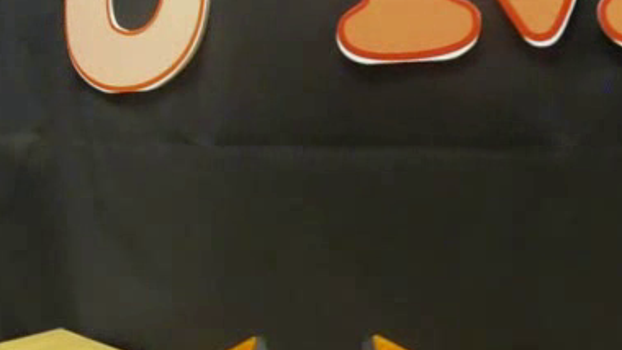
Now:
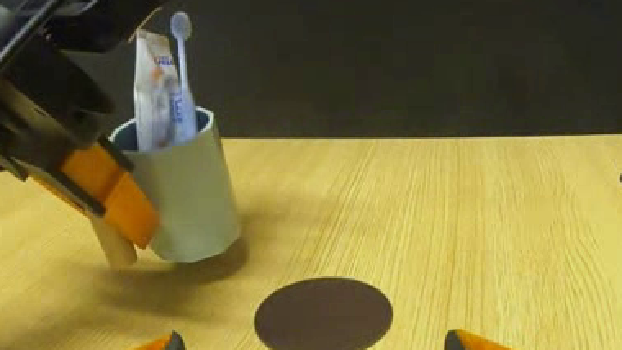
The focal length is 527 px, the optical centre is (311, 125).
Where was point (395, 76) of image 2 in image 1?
out of view
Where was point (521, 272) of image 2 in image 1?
out of view
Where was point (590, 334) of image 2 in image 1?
out of view
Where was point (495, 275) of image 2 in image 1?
out of view
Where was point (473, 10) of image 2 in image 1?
out of view
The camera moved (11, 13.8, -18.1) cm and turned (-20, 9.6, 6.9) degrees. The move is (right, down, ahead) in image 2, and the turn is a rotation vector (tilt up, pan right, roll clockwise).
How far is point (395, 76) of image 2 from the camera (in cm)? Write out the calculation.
Match in image 1: out of view, so can't triangulate
Depth ≈ 60.8 cm
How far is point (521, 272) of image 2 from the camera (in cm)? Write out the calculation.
Match in image 1: out of view, so can't triangulate
Depth ≈ 33.4 cm
